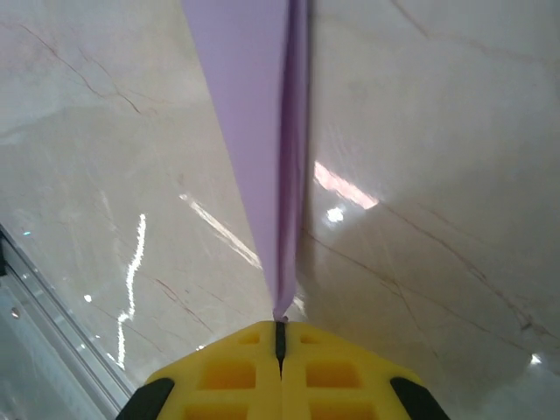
From the viewpoint of this photo, the spot at x=533, y=253 is 6.0 cm away.
The Euclidean distance from the spot at x=500, y=381 to the spot at x=232, y=356 measures 5.6 cm.
The spot at x=395, y=18 is at a depth of 6.1 cm.
